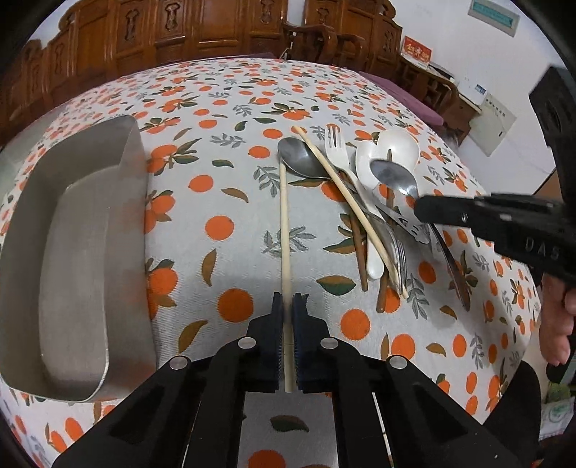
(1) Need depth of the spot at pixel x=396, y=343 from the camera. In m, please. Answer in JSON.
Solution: {"answer_m": 0.129}
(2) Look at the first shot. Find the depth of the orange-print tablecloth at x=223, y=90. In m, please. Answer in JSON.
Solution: {"answer_m": 0.279}
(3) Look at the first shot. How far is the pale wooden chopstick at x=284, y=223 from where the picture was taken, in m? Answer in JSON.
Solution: {"answer_m": 0.162}
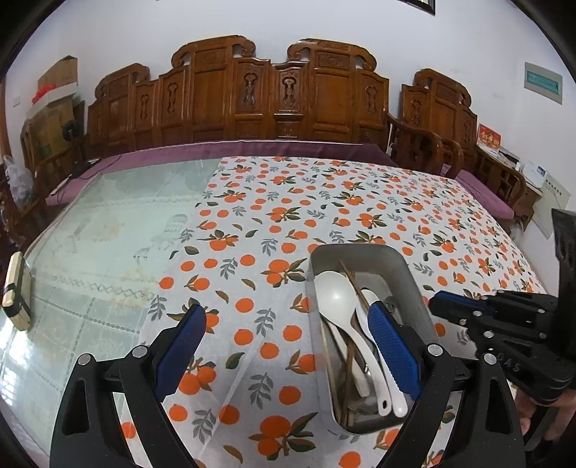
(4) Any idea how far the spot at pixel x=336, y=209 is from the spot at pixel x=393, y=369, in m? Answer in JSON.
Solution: {"answer_m": 0.366}
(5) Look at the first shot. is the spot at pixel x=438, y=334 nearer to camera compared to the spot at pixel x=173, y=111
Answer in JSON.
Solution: {"answer": true}
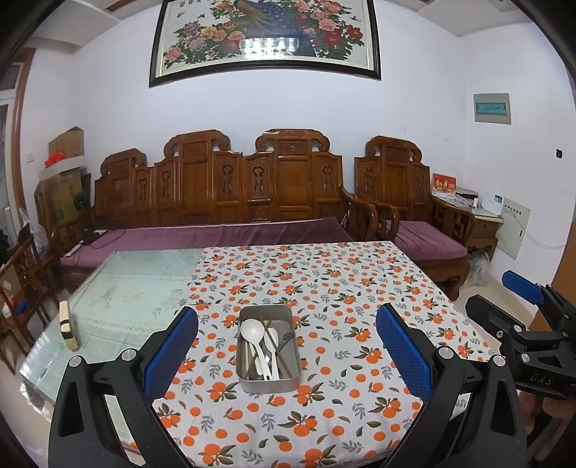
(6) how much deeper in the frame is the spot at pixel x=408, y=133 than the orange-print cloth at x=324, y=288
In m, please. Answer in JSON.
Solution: {"answer_m": 0.780}
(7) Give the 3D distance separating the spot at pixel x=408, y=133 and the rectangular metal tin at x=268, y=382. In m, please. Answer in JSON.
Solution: {"answer_m": 1.897}
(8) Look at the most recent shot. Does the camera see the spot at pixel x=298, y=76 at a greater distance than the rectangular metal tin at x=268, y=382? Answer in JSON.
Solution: {"answer": true}
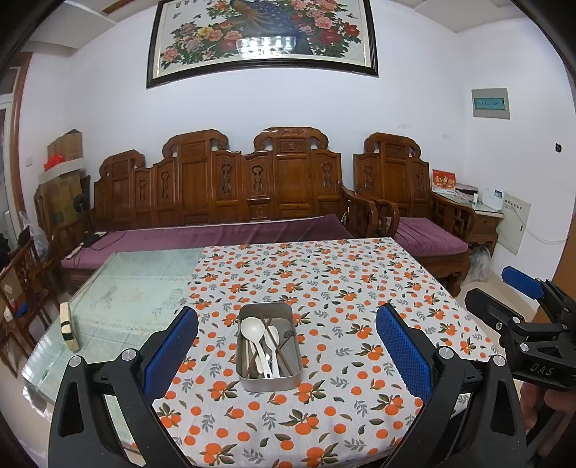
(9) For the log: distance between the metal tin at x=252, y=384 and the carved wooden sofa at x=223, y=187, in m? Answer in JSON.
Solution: {"answer_m": 1.370}
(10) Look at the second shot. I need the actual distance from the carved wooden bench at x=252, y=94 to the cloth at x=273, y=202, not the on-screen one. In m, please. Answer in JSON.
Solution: {"answer_m": 0.983}
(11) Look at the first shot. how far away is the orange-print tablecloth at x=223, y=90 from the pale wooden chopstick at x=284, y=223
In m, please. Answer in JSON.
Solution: {"answer_m": 0.277}
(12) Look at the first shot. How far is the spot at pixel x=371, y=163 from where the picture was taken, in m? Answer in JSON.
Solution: {"answer_m": 0.155}
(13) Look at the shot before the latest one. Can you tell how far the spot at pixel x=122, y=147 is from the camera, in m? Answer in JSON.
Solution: {"answer_m": 1.335}
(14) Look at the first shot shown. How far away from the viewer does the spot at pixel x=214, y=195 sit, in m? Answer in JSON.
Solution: {"answer_m": 0.166}
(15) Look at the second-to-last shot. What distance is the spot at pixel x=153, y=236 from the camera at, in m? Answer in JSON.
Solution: {"answer_m": 1.312}
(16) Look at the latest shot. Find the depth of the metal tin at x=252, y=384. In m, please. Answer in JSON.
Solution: {"answer_m": 0.334}
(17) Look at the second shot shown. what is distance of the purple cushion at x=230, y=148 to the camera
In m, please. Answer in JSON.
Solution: {"answer_m": 0.990}
